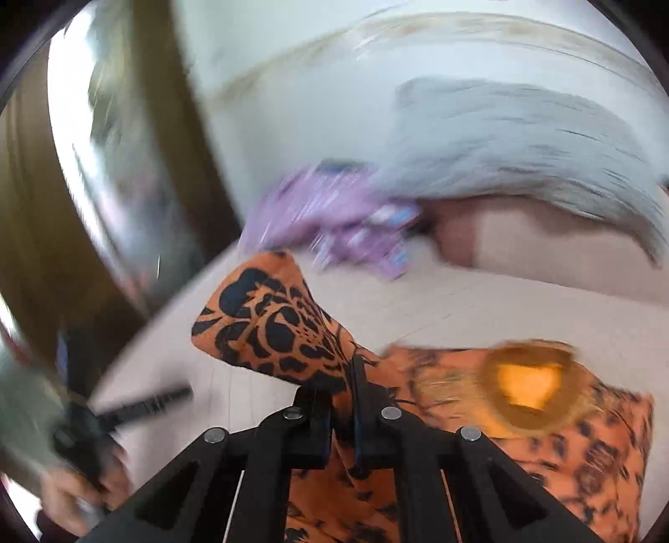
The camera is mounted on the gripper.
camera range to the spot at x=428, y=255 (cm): 46
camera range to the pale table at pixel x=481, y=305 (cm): 33
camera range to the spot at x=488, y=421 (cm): 20
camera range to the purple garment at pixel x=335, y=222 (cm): 43
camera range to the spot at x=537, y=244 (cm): 35
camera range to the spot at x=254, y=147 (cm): 90
